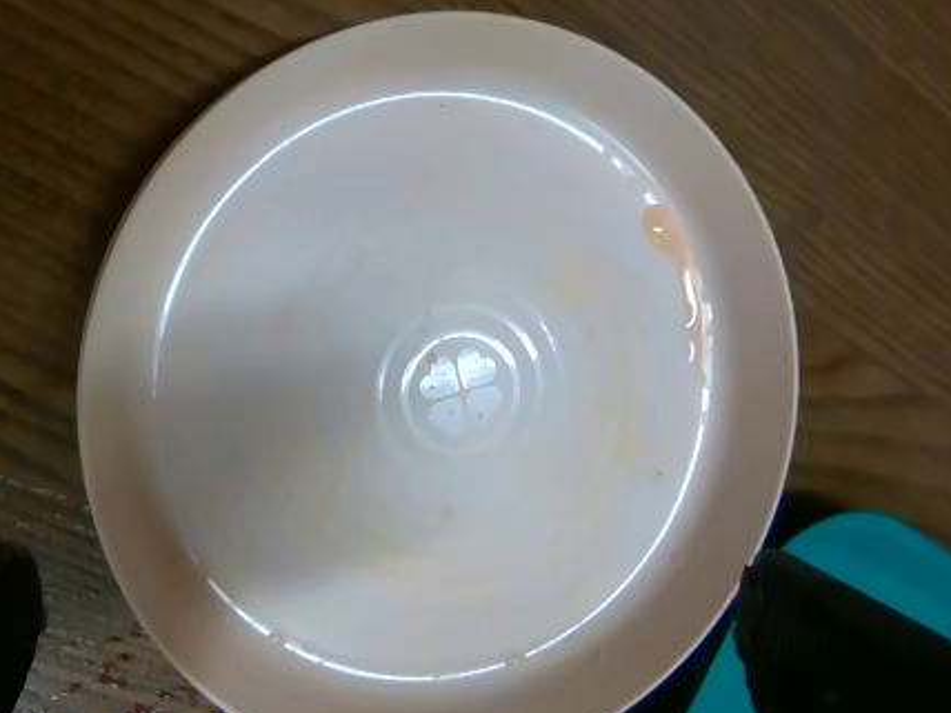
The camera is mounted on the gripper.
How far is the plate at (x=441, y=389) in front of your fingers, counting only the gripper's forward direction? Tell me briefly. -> Around 0.098 m to go.
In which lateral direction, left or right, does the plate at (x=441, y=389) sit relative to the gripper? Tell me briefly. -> My answer: right.
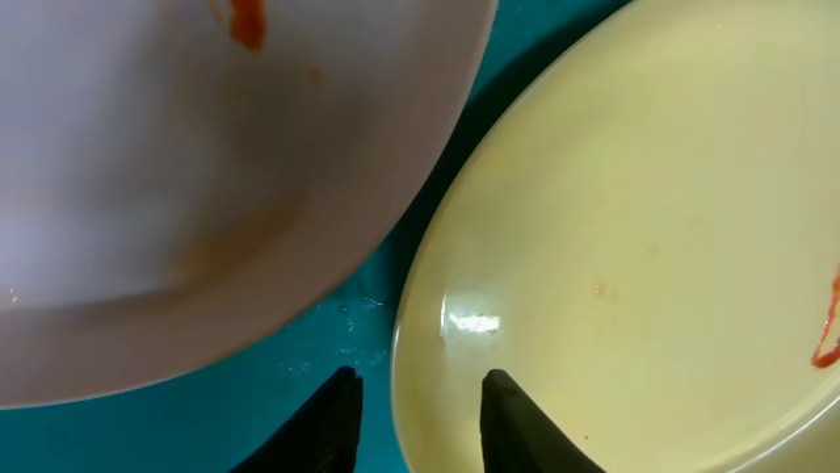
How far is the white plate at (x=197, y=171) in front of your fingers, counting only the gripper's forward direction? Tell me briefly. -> Around 0.022 m to go.
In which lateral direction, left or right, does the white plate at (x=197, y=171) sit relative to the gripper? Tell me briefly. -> My answer: left.
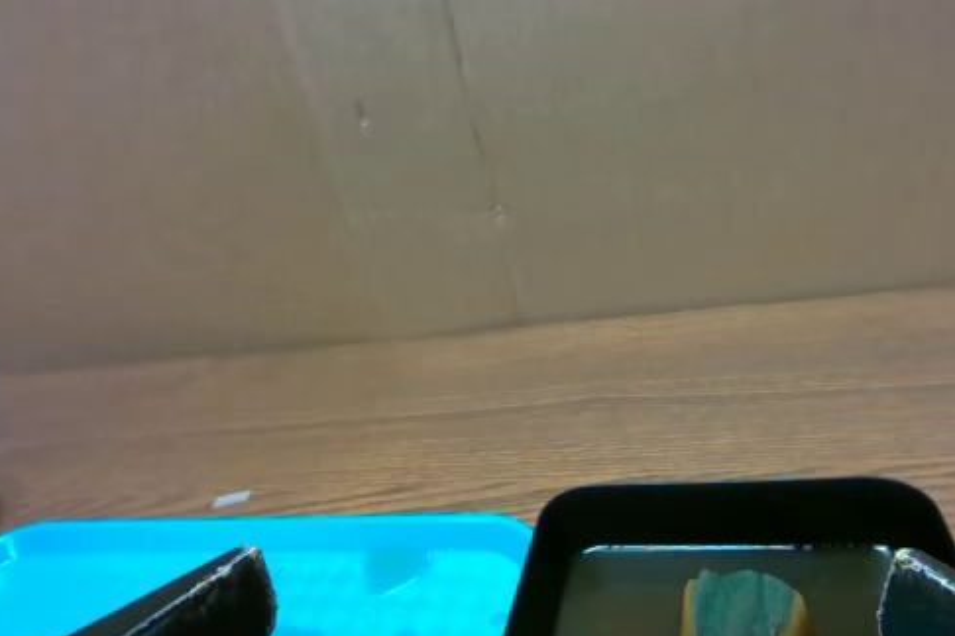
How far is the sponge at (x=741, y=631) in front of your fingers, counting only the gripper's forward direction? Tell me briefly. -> Around 0.116 m to go.
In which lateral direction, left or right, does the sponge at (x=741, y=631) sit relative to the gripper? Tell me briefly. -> My answer: right.
